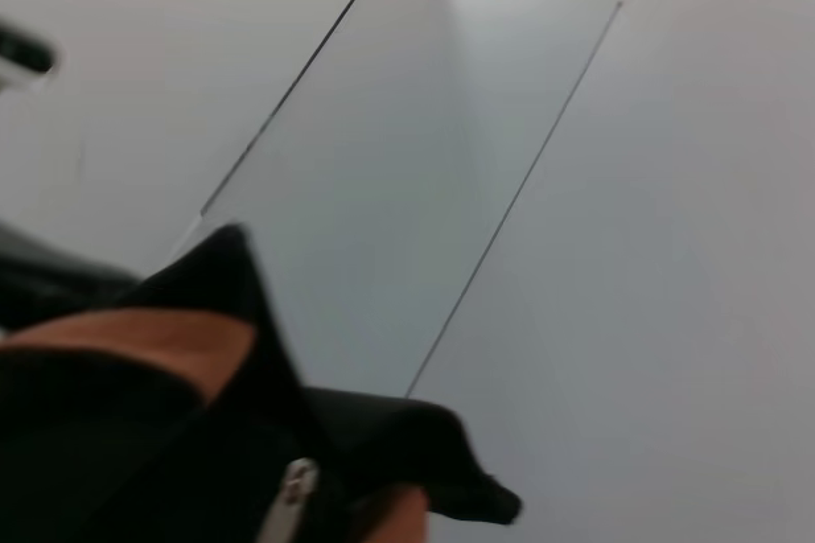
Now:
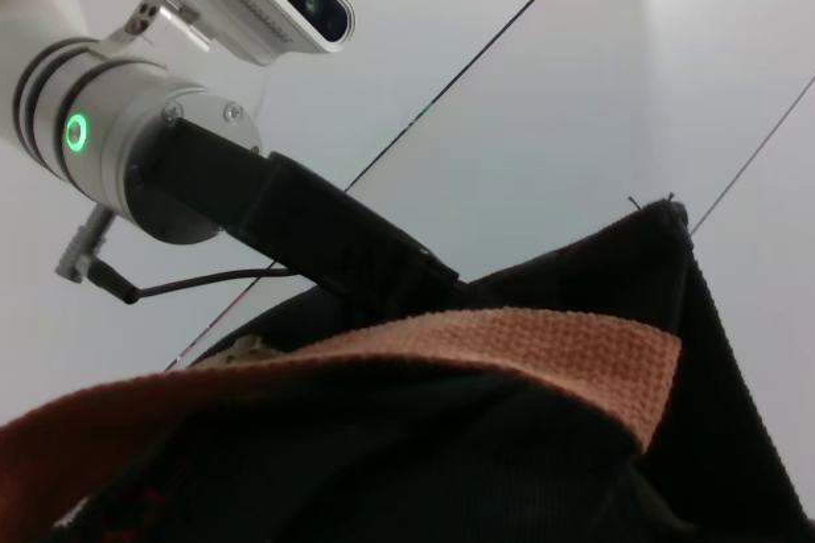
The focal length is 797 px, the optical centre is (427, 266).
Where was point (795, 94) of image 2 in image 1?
[587, 60]
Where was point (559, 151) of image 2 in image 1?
[386, 145]
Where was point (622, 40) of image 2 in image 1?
[429, 32]
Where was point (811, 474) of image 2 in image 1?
[643, 401]
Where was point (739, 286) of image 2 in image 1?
[560, 243]
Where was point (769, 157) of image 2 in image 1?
[572, 122]
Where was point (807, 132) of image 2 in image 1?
[601, 94]
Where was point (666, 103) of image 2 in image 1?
[476, 86]
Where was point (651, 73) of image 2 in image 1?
[459, 59]
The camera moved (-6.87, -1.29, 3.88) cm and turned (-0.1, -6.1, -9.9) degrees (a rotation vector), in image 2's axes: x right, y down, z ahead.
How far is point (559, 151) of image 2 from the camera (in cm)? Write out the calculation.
In image 1: (386, 145)
Lens distortion: small
With the camera's turn undone = (386, 145) rotated by (0.1, 6.1, 9.9) degrees = (492, 145)
Shift in x = 492 - 559 = -67 px
Pixels from centre = 492 - 427 = 65 px
Depth = (focal length · move right - pixels from centre · move ahead) / shift = (797 · (-6.87) - 65 · 3.88) / (-67) = (-5475.39 - 252.2) / (-67) = -5727.59 / (-67) = 85.5 cm
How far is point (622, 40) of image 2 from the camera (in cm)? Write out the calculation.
In image 1: (429, 32)
Lens distortion: small
With the camera's turn undone = (429, 32) rotated by (0.1, 6.1, 9.9) degrees = (555, 40)
Shift in x = 555 - 622 = -67 px
Pixels from centre = 555 - 427 = 128 px
Depth = (focal length · move right - pixels from centre · move ahead) / shift = (797 · (-6.87) - 128 · 3.88) / (-67) = (-5475.39 - 496.64) / (-67) = -5972.03 / (-67) = 89.1 cm
